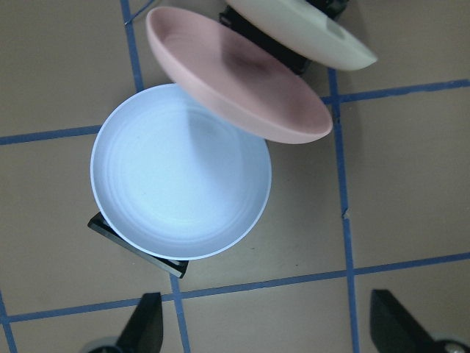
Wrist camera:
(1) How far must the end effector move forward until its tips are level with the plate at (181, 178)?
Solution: 26.4 centimeters
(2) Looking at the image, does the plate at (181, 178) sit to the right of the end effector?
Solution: nope
